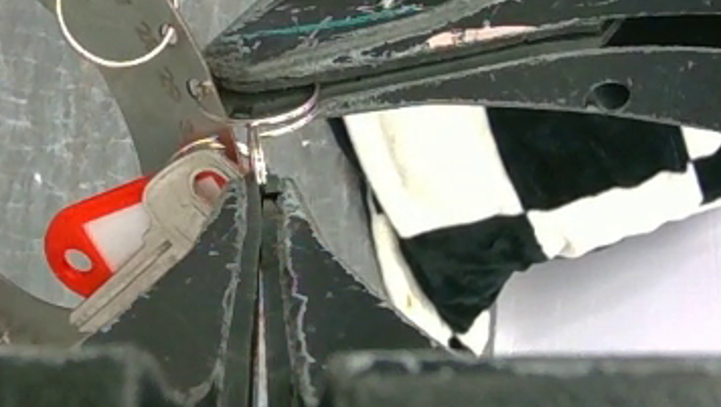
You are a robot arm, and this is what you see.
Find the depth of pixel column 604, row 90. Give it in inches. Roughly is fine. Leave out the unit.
7

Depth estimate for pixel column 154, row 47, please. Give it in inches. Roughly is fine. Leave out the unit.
6

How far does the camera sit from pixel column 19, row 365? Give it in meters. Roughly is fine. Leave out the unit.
0.03

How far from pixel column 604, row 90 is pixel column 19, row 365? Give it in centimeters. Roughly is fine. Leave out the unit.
16

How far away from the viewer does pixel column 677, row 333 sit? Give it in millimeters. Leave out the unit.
853

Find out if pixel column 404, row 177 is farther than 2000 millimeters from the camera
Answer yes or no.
No

